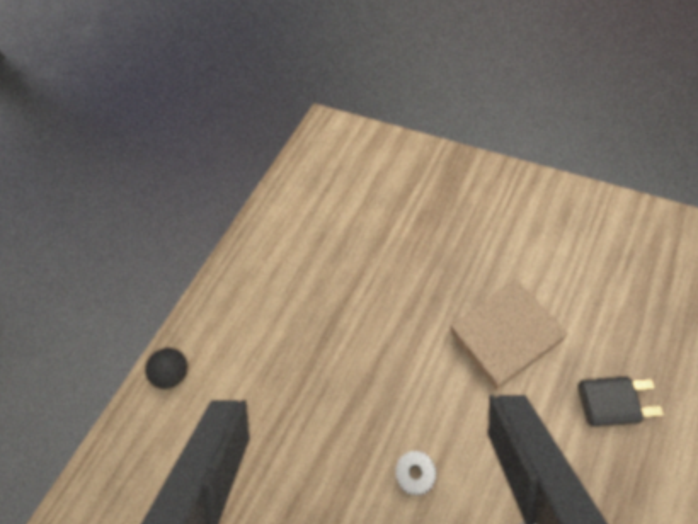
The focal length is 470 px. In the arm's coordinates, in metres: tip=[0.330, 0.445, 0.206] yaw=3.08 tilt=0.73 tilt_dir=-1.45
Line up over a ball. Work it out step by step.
Ball: at (165, 368)
Going straight down, the gripper lands at: (421, 461)
Offset right in the picture ≈ -0.245 m
Offset up in the picture ≈ 0.091 m
Picture right, in the arm's axes = (cos(yaw), sin(yaw)) = (cos(3.08), sin(3.08)) = (-0.998, 0.062)
Picture up, in the arm's axes = (-sin(yaw), cos(yaw)) = (-0.062, -0.998)
Move = offset right * picture right + offset up * picture up = -0.245 * (-0.998, 0.062) + 0.091 * (-0.062, -0.998) = (0.239, -0.106) m
Goal = tip + move = (0.330, 0.445) + (0.239, -0.106) = (0.569, 0.339) m
Length of the move = sqrt(0.239^2 + (-0.106)^2) = 0.261 m
Lined up before the move (within 0.02 m)? 0.261 >= 0.02, so no
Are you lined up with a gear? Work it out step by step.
Gear: at (406, 473)
Going straight down, the gripper lands at: (421, 461)
Offset right in the picture ≈ -0.013 m
Offset up in the picture ≈ -0.009 m
Picture right, in the arm's axes = (cos(yaw), sin(yaw)) = (cos(3.08), sin(3.08)) = (-0.998, 0.062)
Picture up, in the arm's axes = (-sin(yaw), cos(yaw)) = (-0.062, -0.998)
Move = offset right * picture right + offset up * picture up = -0.013 * (-0.998, 0.062) + (-0.009) * (-0.062, -0.998) = (0.014, 0.008) m
Goal = tip + move = (0.330, 0.445) + (0.014, 0.008) = (0.344, 0.453) m
Length of the move = sqrt(0.014^2 + 0.008^2) = 0.016 m
Lined up (within 0.02 m)? 0.016 < 0.02, so yes
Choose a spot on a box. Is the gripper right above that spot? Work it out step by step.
Box: at (508, 334)
Going straight down, the gripper lands at: (421, 461)
Offset right in the picture ≈ 0.089 m
Offset up in the picture ≈ 0.103 m
Picture right, in the arm's axes = (cos(yaw), sin(yaw)) = (cos(3.08), sin(3.08)) = (-0.998, 0.062)
Picture up, in the arm's axes = (-sin(yaw), cos(yaw)) = (-0.062, -0.998)
Move = offset right * picture right + offset up * picture up = 0.089 * (-0.998, 0.062) + 0.103 * (-0.062, -0.998) = (-0.095, -0.097) m
Goal = tip + move = (0.330, 0.445) + (-0.095, -0.097) = (0.235, 0.348) m
Length of the move = sqrt((-0.095)^2 + (-0.097)^2) = 0.136 m
Lined up (within 0.02 m)? 0.136 >= 0.02, so no
